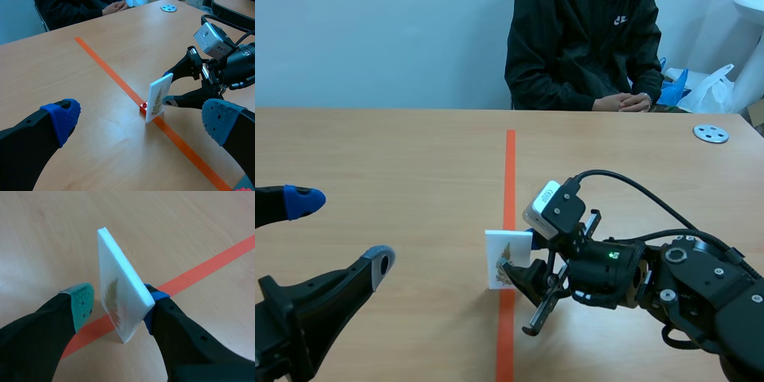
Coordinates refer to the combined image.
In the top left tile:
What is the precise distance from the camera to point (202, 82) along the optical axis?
0.263 m

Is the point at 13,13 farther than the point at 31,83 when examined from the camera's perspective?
Yes

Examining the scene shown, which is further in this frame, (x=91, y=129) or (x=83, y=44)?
(x=83, y=44)

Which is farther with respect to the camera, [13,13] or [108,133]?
[13,13]

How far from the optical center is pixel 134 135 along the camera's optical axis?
1.073ft

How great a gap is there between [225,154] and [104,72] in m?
0.343

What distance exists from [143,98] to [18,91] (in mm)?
314

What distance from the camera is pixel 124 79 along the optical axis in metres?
0.426

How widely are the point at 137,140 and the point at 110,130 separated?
0.062m

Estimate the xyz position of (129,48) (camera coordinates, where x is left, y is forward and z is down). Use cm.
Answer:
(-0.3, 51.3, -16.6)

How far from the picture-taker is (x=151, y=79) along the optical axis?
0.429 m

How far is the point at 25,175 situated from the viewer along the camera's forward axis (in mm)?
71

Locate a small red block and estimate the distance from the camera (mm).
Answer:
(143,106), 357 mm

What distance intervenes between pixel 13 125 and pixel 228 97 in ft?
1.682

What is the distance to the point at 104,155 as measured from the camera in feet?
0.986

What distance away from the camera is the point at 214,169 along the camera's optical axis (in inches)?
11.45

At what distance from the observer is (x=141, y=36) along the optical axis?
56.0 cm

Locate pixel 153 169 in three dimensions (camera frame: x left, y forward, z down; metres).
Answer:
(-0.046, 0.287, 0.131)
